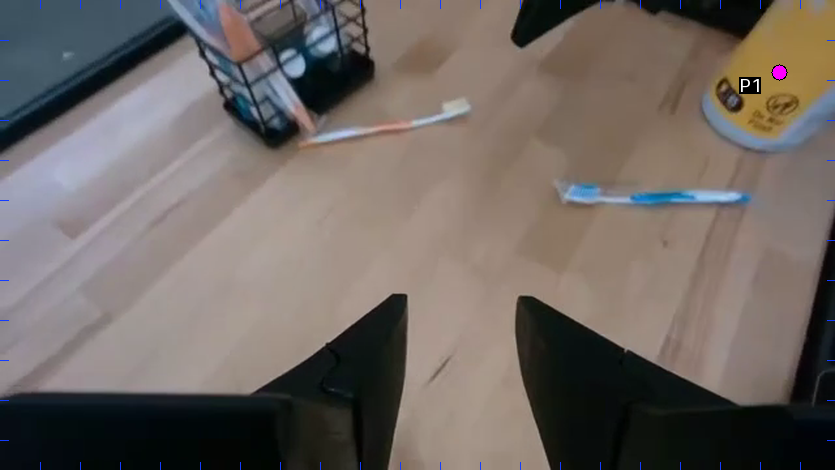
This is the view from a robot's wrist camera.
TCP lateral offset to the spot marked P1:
31.4cm to the right
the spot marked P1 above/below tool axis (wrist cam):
6.8cm up
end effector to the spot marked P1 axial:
31.4cm
